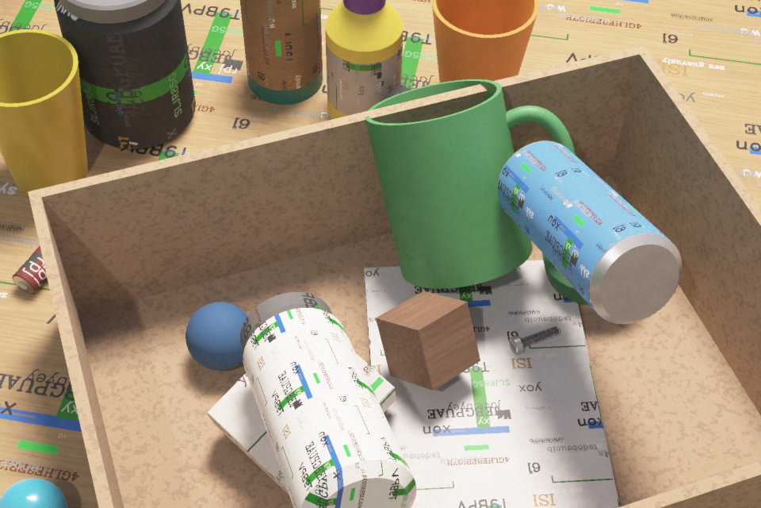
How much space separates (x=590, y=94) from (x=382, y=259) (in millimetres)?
178

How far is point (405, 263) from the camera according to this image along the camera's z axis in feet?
2.496

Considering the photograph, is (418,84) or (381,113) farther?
(418,84)

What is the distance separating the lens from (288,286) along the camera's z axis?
2.654 ft

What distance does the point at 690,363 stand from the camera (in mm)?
775

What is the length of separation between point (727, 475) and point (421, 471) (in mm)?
189

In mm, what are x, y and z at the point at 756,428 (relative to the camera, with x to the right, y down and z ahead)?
(232, 107, 746)

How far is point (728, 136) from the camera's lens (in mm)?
906

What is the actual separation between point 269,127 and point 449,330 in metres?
0.266

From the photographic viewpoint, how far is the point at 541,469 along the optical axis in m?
0.714

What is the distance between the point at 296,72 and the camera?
2.944 ft

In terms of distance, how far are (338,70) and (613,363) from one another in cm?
28.3

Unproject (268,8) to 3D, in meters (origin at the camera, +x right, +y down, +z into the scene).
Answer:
(-0.079, -0.172, 0.847)

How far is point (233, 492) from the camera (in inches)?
28.11

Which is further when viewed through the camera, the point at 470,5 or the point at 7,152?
the point at 470,5

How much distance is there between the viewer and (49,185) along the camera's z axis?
2.772 feet

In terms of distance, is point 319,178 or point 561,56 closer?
point 319,178
